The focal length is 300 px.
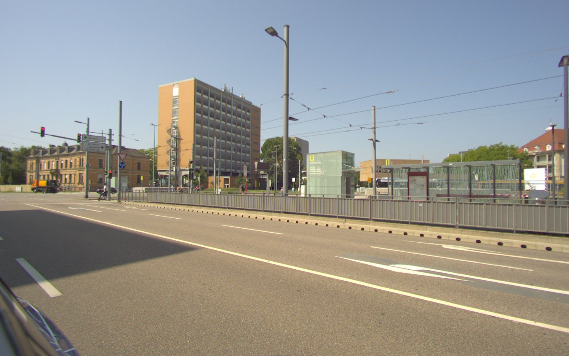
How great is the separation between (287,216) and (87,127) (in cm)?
3130

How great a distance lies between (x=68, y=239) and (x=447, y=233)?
1108 cm

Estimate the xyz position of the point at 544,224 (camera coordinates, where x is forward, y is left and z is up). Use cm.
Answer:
(789, -705, -123)

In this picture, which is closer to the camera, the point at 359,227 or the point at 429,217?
the point at 429,217

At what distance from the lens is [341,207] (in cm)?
1185

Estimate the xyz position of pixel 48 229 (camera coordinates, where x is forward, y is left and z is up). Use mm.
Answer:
(9667, 7566, -1659)

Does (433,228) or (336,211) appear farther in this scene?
(336,211)

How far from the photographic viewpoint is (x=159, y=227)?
10.1 m

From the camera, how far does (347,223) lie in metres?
11.5

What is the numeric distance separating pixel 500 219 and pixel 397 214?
2.94 metres

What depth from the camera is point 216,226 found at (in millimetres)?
11194

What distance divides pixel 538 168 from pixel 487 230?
118ft

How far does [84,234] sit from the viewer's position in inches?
340

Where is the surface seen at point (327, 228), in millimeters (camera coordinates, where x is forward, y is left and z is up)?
(11414, -1818, -1932)

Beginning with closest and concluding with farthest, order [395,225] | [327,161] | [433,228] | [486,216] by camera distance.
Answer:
[486,216] → [433,228] → [395,225] → [327,161]

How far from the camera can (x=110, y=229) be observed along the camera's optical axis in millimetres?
9695

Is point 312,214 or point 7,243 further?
point 312,214

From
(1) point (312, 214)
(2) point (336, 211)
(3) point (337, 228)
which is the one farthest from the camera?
(1) point (312, 214)

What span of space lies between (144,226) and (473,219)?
10737mm

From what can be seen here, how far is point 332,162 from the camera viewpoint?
81.8 feet

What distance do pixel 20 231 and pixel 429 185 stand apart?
68.0ft

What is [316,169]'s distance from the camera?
25781mm

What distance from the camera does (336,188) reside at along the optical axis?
24698 mm
